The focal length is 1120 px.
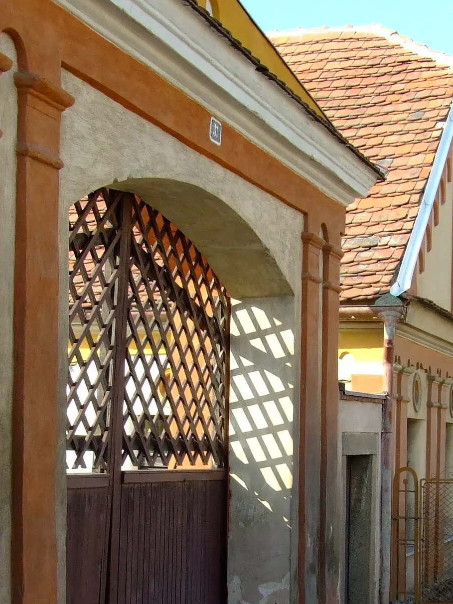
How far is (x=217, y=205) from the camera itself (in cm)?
773

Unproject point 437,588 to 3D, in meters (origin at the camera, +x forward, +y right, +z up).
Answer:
(13.16, 2.55, -3.45)

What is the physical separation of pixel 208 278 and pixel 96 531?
8.60ft

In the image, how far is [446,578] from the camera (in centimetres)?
1432

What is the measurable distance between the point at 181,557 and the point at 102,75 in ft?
11.9

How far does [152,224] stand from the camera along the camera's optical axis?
25.6 ft

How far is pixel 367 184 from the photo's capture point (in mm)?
10553

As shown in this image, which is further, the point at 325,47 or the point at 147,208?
the point at 325,47

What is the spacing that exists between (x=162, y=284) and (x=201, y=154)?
1010 mm

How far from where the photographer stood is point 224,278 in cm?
896

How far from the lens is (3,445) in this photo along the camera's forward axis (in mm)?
5140

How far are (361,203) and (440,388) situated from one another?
2.84m

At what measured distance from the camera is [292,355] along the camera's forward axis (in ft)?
29.4

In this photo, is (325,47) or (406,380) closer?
(406,380)

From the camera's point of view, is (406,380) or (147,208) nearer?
(147,208)

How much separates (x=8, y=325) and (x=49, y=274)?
16.0 inches

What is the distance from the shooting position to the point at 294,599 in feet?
28.8

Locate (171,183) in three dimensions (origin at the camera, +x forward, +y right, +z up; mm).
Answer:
(7085, -336, 721)

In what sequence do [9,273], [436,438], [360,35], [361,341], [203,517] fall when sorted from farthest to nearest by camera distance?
[360,35], [436,438], [361,341], [203,517], [9,273]

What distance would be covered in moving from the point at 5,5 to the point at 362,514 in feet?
24.5

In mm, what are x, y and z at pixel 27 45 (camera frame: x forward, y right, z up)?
(5465, -927, 1188)

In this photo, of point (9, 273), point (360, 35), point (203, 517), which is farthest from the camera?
point (360, 35)

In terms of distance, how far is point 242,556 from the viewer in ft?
28.9
